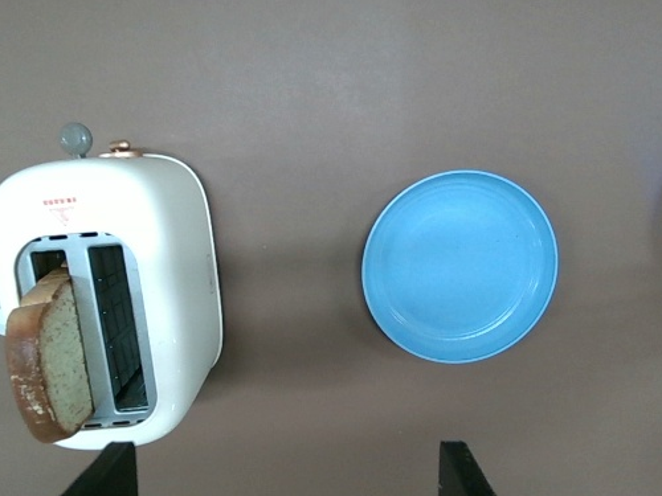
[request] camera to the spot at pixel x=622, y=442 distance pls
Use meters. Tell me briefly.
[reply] Around 0.583 m.
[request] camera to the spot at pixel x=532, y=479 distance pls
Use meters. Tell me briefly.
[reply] Around 0.586 m.
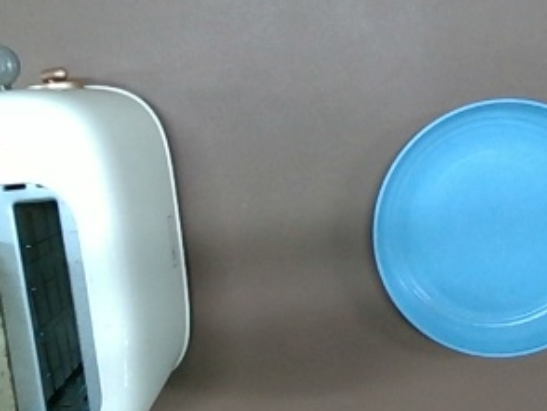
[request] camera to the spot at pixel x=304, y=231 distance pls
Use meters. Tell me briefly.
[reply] Around 0.566 m.
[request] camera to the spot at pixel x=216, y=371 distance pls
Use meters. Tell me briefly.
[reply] Around 0.586 m.
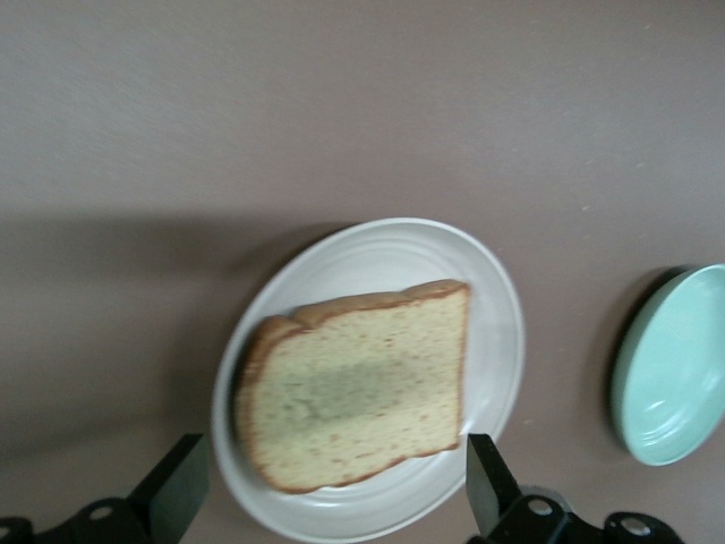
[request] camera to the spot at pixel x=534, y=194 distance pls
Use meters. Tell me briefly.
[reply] Around 0.311 m.
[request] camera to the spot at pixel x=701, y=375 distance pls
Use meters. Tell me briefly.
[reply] Around 0.468 m.
